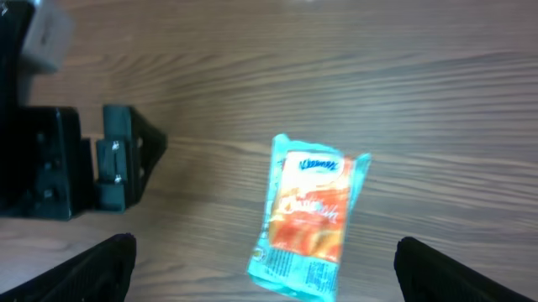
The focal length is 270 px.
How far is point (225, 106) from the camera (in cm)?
36.2
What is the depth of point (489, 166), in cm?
28.7
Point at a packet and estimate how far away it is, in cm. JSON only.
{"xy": [316, 177], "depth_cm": 19.9}
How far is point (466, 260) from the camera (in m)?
0.282
